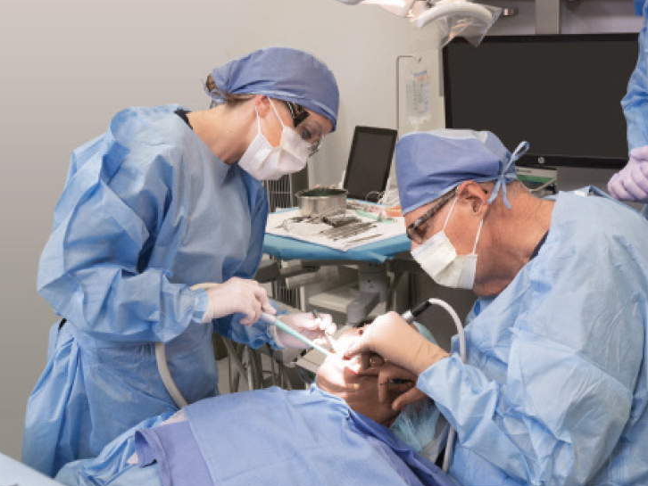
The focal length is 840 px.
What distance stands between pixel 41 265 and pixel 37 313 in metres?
1.41

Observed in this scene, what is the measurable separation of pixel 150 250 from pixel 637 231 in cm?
96

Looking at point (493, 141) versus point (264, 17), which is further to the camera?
point (264, 17)

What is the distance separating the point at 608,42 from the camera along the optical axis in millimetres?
2560

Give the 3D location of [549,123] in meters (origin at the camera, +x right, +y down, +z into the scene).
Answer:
(0.73, -0.39, 2.72)

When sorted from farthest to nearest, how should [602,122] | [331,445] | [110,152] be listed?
1. [602,122]
2. [110,152]
3. [331,445]

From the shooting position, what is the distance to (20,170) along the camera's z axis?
288 cm

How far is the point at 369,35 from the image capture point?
11.3ft

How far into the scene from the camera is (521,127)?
2.79 metres

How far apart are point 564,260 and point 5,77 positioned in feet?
7.08

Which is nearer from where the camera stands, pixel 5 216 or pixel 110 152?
pixel 110 152

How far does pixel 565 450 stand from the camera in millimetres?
1198

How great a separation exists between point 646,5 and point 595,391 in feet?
3.87

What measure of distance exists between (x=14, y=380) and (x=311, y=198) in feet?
3.90

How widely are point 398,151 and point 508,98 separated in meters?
1.34

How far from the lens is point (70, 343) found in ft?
5.95

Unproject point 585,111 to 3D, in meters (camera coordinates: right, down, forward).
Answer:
(0.83, -0.42, 2.65)

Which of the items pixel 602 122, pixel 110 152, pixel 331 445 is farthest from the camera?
pixel 602 122

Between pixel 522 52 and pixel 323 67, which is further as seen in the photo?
pixel 522 52

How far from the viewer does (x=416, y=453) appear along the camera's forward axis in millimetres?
1440

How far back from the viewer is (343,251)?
259 centimetres

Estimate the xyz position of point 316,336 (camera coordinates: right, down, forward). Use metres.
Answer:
(-0.02, 0.22, 1.96)

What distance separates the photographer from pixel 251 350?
275 cm
